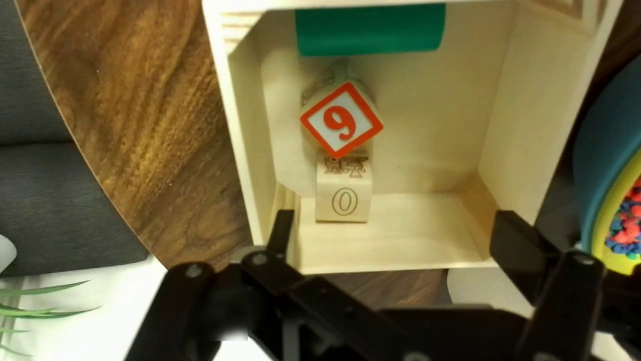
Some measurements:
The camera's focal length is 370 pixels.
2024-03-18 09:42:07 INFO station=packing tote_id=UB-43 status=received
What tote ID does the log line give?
UB-43
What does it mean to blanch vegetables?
Boil briefly, then cool in ice water
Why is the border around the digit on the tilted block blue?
The border on that tilted block is red, not blue.
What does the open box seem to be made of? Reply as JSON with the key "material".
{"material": "wood"}
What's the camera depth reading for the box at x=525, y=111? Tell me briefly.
About 169 millimeters.
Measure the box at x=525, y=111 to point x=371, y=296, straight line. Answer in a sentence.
I get 195 millimeters.
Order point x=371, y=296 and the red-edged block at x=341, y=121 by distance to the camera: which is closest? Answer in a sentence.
That would be the red-edged block at x=341, y=121.
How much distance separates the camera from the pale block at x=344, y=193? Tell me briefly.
Estimated at 199 millimeters.
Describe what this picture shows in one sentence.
A black gripper hovers over an open container on a brown table, with a couple of printed blocks and a green object inside and a bowl of small colourful pieces off to the right.
